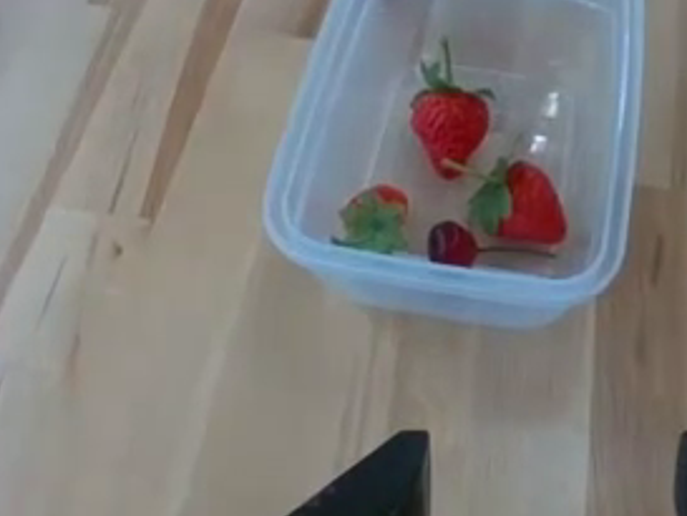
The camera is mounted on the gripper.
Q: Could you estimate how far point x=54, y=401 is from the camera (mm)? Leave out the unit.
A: 300
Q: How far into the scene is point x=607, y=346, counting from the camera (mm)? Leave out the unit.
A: 292
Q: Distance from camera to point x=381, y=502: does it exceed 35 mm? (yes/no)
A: Yes.
